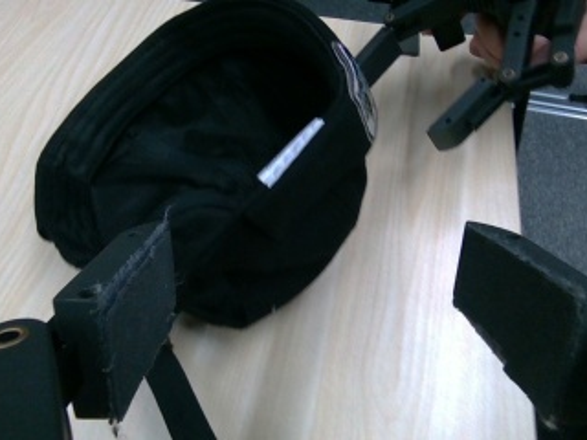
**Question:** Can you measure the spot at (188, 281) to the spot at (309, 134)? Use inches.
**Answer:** 3.3in

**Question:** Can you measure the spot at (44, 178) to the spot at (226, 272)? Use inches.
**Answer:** 5.3in

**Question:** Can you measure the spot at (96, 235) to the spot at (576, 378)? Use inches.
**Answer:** 8.9in

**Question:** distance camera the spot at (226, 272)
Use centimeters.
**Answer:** 18.4cm

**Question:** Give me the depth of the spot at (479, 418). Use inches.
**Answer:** 7.9in

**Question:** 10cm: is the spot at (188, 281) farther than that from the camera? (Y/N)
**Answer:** Y

